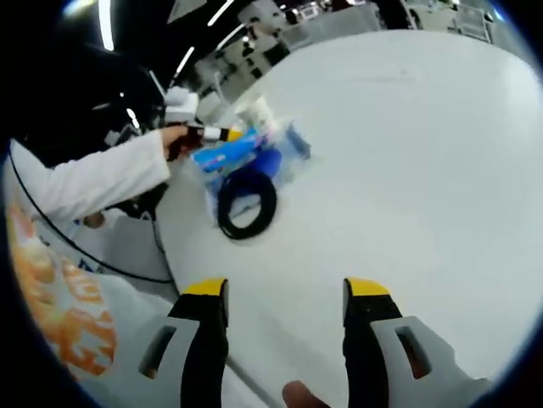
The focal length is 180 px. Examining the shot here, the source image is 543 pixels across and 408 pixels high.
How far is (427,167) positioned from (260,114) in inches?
12.00

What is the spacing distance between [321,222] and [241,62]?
4505 millimetres

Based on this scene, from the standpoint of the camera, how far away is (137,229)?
416 mm

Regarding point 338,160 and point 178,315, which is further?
point 338,160

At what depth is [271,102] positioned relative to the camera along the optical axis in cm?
47.6

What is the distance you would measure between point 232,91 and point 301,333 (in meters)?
4.842

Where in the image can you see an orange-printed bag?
[59, 314]

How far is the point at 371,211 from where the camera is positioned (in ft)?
0.563

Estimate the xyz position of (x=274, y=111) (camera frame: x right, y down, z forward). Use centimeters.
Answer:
(-1.5, -22.5, 42.7)

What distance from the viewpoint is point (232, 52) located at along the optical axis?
9.862 ft

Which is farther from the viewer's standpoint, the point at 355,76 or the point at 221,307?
the point at 355,76

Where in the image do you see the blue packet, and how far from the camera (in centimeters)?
(233,157), 28.5 centimeters

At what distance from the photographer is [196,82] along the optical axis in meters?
3.436

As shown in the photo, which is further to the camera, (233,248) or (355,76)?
(355,76)

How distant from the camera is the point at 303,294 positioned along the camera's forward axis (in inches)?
6.52

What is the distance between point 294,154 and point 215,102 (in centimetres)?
194.1

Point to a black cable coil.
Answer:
(246, 206)

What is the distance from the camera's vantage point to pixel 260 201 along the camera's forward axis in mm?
254

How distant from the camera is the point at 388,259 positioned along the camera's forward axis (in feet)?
0.453

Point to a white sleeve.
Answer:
[92, 182]

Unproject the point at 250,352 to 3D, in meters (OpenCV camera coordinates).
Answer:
(-0.034, 0.179, 0.152)
